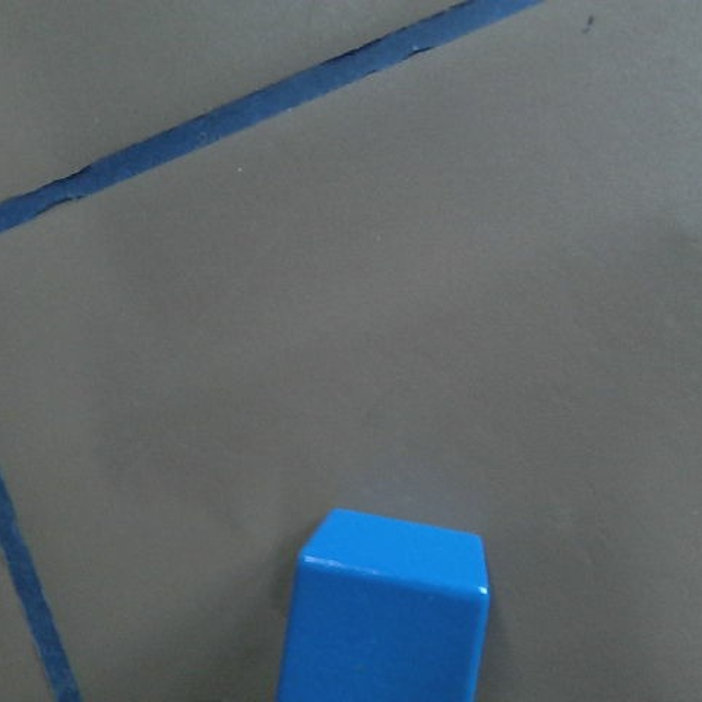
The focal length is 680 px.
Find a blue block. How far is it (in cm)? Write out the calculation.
Position in the image: (391, 598)
Edges: (293, 602), (484, 631)
Apparent span = √((484 - 293)² + (631 - 602)²) = 193 px
Physical span ≈ 5.0 cm
Depth = focal length · physical span / apparent span = 680 · 5.0 / 193 = 17.6 cm
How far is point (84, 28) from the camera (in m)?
0.232
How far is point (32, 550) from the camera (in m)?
0.238
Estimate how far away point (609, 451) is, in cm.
21.5
